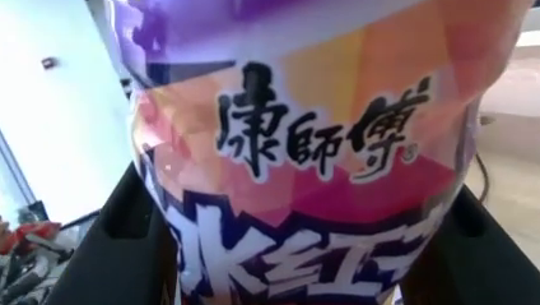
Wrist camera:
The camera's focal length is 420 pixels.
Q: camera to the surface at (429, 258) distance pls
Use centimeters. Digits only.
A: 8.4
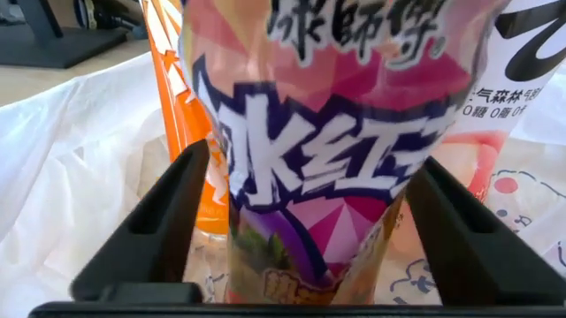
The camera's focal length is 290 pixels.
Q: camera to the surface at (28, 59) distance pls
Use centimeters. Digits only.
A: 39.9
